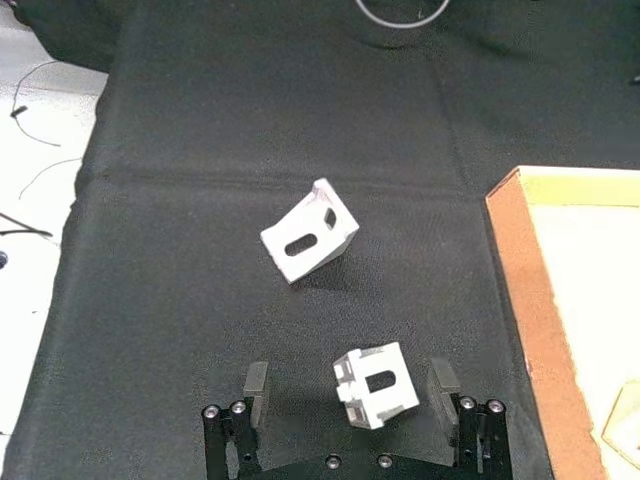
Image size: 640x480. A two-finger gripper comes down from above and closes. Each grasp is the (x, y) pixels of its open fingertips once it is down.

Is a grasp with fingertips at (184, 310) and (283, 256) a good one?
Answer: No

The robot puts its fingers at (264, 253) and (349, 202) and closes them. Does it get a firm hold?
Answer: Yes

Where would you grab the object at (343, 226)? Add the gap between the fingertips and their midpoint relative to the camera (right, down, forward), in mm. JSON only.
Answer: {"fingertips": [[251, 219], [374, 241]], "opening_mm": 75, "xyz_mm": [-3, -6, 236]}

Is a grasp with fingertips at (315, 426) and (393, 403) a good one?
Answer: Yes

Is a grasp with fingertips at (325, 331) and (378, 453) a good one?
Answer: Yes

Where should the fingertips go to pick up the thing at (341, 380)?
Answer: [[321, 399], [373, 383]]

